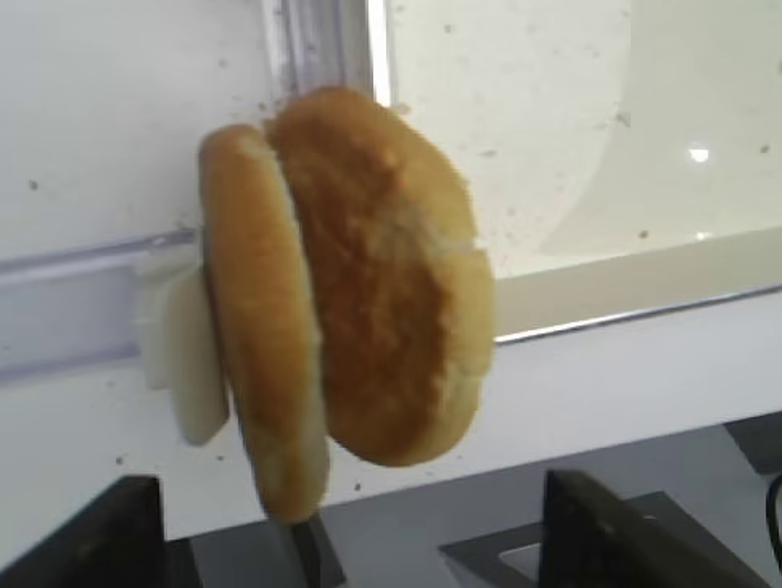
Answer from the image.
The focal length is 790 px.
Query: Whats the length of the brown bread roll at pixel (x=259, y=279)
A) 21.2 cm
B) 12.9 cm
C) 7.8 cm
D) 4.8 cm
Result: C
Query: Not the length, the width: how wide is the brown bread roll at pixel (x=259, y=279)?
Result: 1.8 cm.
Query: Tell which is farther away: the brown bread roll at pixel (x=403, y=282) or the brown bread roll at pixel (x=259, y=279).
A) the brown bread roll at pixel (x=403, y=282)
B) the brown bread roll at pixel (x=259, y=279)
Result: A
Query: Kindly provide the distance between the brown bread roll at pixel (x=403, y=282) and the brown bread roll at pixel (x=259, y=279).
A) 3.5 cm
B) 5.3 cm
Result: A
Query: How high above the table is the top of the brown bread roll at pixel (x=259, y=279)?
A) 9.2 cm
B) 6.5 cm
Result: A
